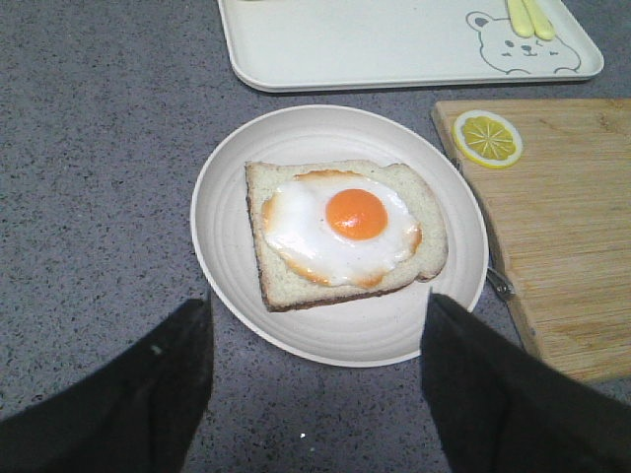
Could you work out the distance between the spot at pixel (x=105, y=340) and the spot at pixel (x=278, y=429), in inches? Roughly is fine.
Best guess: 4 in.

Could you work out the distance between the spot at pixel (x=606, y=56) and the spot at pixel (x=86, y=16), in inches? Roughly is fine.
Best guess: 21 in.

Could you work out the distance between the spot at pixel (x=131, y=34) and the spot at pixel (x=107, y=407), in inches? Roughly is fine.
Best guess: 16 in.

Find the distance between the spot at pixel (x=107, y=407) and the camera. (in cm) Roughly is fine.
7 cm.

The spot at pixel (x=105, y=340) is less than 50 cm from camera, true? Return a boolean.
true

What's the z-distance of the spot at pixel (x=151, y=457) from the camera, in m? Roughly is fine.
Roughly 0.08 m from the viewpoint.

